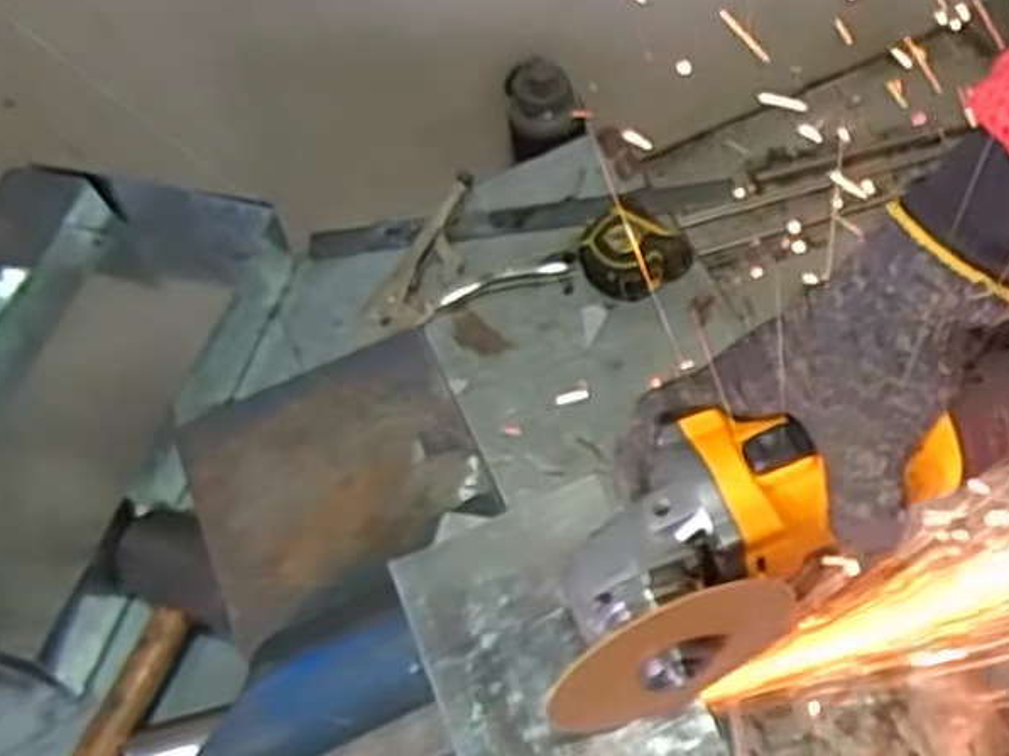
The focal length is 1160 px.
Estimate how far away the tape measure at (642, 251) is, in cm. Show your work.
Edge pixels: (593, 287), (676, 228)
True size ~ 8.1 cm
Size in the image = sqrt((676 - 593)**2 + (287 - 228)**2) = 102 px
Depth = focal length * true size / size in the image = 1160 * 8.1 / 102 = 92.1 cm
